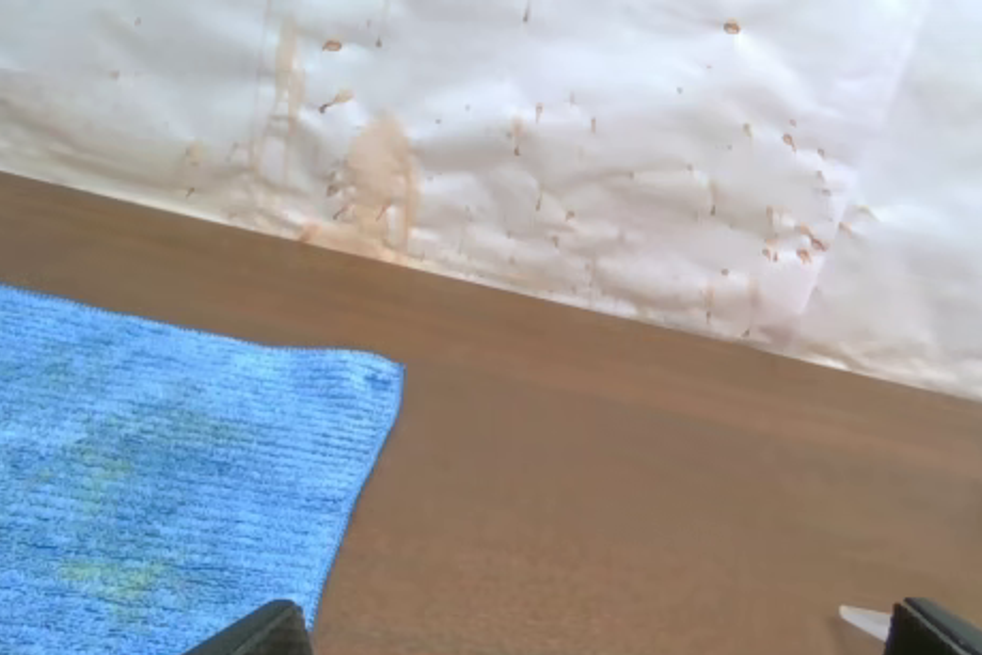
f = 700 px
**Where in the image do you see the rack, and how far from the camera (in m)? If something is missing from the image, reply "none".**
none

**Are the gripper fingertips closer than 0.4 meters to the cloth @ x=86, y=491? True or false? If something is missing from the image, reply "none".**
true

